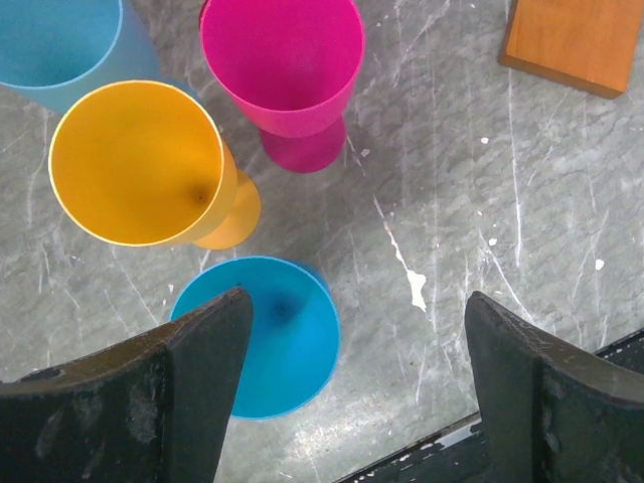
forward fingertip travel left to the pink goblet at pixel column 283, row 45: 8 in
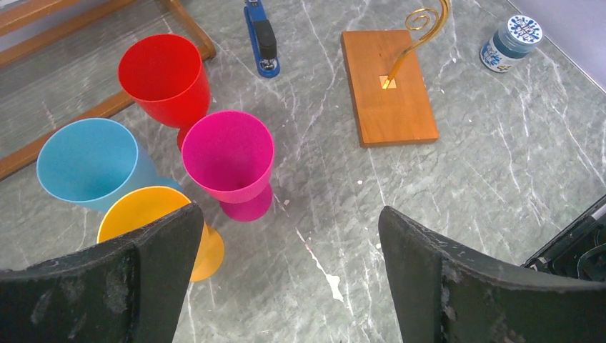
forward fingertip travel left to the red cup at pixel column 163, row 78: 9 in
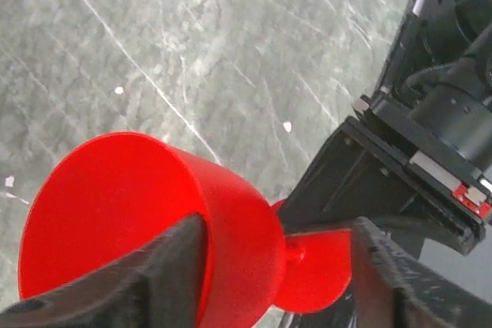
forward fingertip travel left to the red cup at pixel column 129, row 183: 1 in
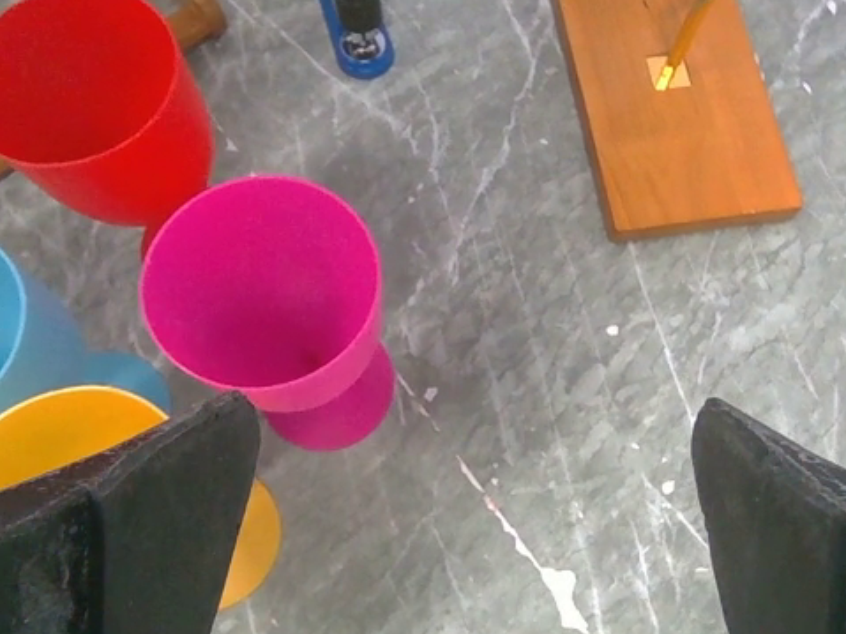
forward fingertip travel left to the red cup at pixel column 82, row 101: 8 in
